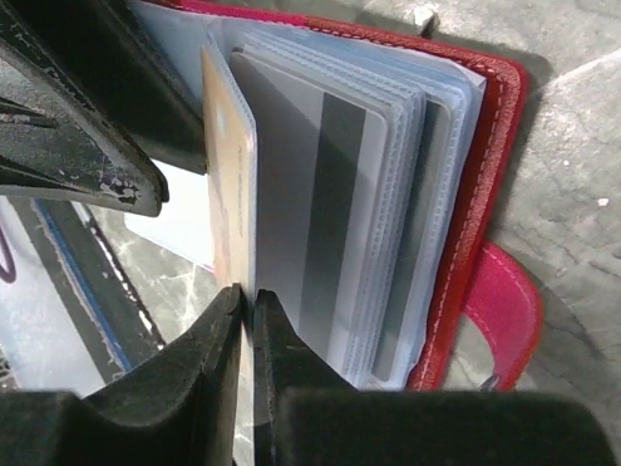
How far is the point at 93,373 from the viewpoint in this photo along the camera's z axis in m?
0.406

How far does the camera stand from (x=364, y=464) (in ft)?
0.101

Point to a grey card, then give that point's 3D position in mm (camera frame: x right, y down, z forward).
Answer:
(316, 210), at (1, -6, 138)

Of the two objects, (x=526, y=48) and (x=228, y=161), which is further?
(x=228, y=161)

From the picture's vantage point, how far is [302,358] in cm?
9.3

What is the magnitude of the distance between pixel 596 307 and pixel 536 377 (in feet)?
0.083

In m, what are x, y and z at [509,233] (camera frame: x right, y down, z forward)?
(0.045, 0.000, 0.129)

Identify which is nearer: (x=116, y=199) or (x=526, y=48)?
(x=526, y=48)

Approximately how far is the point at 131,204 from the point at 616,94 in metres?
0.115

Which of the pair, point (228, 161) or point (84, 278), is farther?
point (84, 278)

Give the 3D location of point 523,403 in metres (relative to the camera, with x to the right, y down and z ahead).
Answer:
(0.013, 0.010, 0.034)

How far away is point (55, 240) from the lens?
0.379m

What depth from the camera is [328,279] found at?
0.471 feet

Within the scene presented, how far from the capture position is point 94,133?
136 millimetres

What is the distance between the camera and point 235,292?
0.443 ft

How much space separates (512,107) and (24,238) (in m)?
0.440

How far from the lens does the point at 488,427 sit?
0.033 meters

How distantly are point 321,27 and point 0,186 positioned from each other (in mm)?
101
